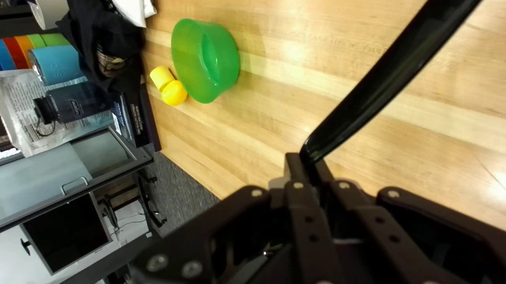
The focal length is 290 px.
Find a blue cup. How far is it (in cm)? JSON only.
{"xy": [55, 59], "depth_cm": 65.9}
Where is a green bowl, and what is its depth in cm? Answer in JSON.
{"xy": [202, 45], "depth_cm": 45.3}
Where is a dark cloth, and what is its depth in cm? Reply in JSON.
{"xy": [92, 27], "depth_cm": 53.6}
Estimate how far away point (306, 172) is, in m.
0.144
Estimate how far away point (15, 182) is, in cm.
303.5
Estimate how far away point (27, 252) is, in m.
3.482
